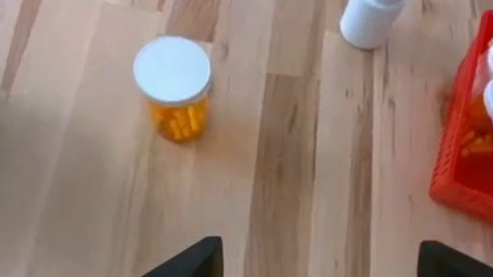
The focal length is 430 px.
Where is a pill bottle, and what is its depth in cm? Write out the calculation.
Position in the image: (171, 60)
Edges: (141, 89), (208, 89)
Size in pixels = 208 - 141 = 67 px
Real size ≈ 3.8 cm
Depth = focal length * real size / size in pixels = 430 * 3.8 / 67 = 24.4 cm
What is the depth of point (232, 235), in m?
0.293
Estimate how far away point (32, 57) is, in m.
0.311
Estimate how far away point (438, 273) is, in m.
0.096
